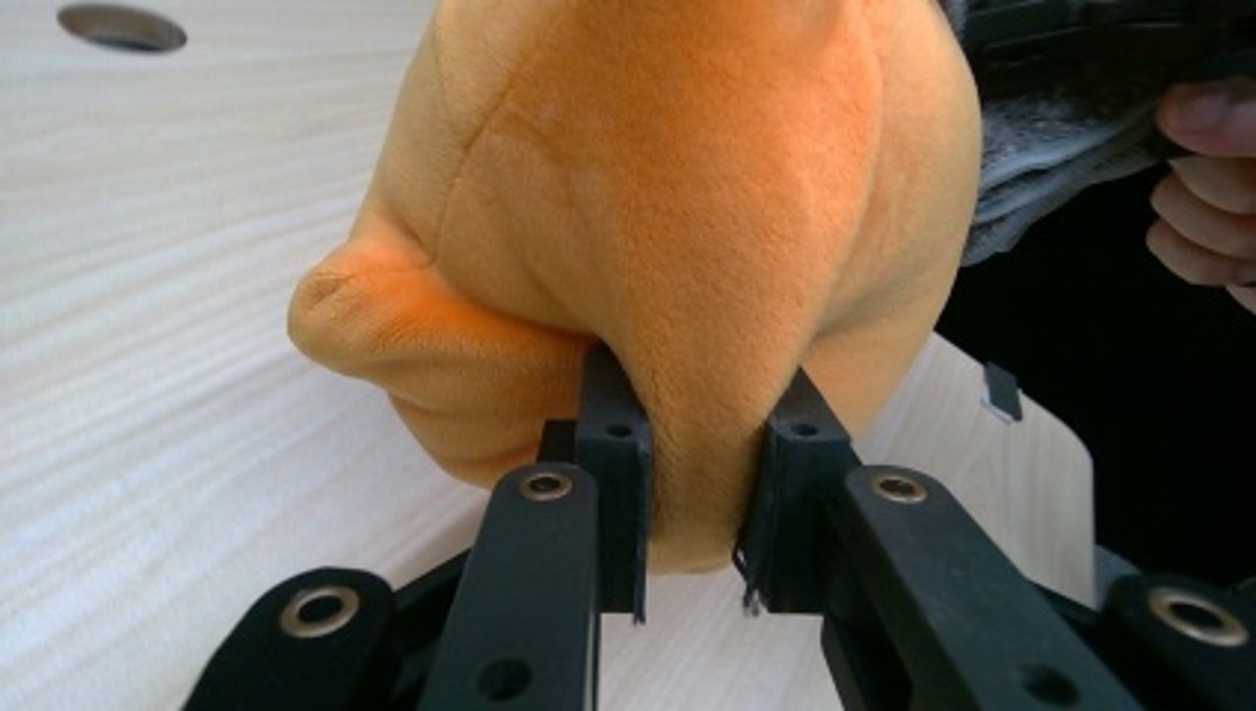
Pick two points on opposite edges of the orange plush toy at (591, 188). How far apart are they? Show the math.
Actual size ≈ 10.3 cm
Edge pixels: (400, 94), (918, 350)
Size in the image = √((918 - 400)² + (350 - 94)²) = 578 px
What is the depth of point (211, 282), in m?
0.226
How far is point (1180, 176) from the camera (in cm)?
20.0
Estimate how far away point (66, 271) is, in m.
0.207
